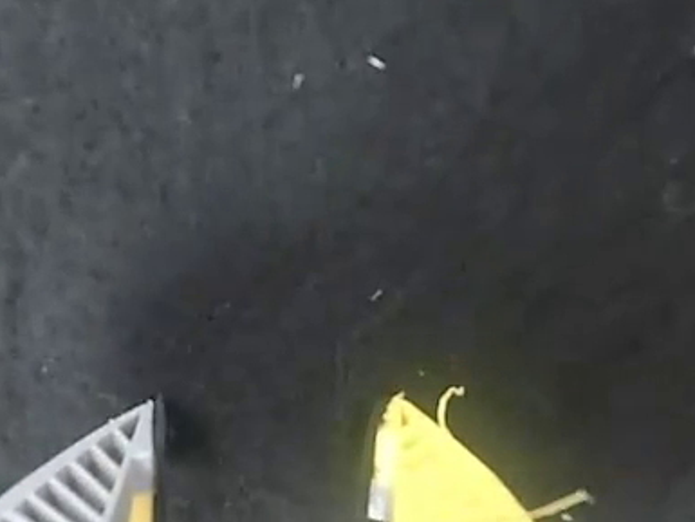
Input: depth from camera for pixel column 399, row 210
Output: Pixel column 399, row 210 sits 116mm from the camera.
Input: the depth at pixel column 641, row 465?
Output: Pixel column 641, row 465 lies at roughly 131mm from the camera.
Input: What's the range from the camera to pixel column 607, row 365?
Output: Pixel column 607, row 365 sits 126mm from the camera.
Input: Roughly how far is pixel column 40, row 167 from pixel column 428, row 517 in the actual scene?
Output: Between pixel column 40, row 167 and pixel column 428, row 517, the distance is 67mm.
Input: Tell me if pixel column 206, row 2 is beyond 60mm from the camera.
Output: Yes.
Input: Is distance camera to pixel column 428, row 517 smaller than 45mm?
Output: No.
Input: Calculate the distance from pixel column 399, row 210 to pixel column 333, row 282.
Output: From pixel column 399, row 210 to pixel column 333, row 282 it is 14mm.
Input: Using depth, how far is pixel column 607, row 365 from pixel column 206, row 2?
Output: A string stretched from pixel column 607, row 365 to pixel column 206, row 2 would measure 76mm.
